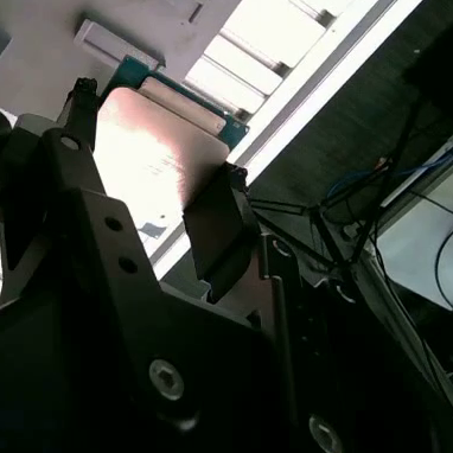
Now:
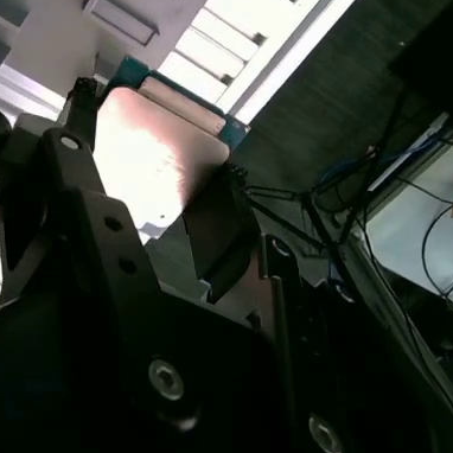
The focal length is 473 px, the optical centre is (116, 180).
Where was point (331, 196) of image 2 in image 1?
[341, 209]
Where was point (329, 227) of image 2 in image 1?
[338, 240]
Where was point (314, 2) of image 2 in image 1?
[350, 28]
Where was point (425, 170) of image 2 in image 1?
[440, 183]
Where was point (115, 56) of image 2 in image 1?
hidden
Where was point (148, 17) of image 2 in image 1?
[153, 46]
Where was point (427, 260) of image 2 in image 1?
[440, 275]
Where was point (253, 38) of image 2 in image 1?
[275, 68]
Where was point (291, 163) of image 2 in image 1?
[298, 174]
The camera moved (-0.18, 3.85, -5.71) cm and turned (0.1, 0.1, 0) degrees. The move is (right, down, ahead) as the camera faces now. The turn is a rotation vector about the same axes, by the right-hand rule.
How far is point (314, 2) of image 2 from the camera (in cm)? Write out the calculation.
Same point in image 1: (350, 28)
Lens distortion: small
With the camera's turn undone = (350, 28) rotated by (-0.1, -0.1, 0) degrees = (349, 29)
Disparity in x = 349 - 314 = 35 px
Pixels from centre = 349 - 116 = 233 px
Depth = (focal length · move right - pixels from centre · move ahead) / disparity = (473 · (-0.18) - 233 · (-5.71)) / 35 = (-85.14 - (-1330.43)) / 35 = 1245.29 / 35 = 35.6 cm
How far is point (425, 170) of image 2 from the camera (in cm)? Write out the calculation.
Same point in image 1: (440, 183)
Lens distortion: too large to triangulate
Depth by eye ≈ 124.3 cm
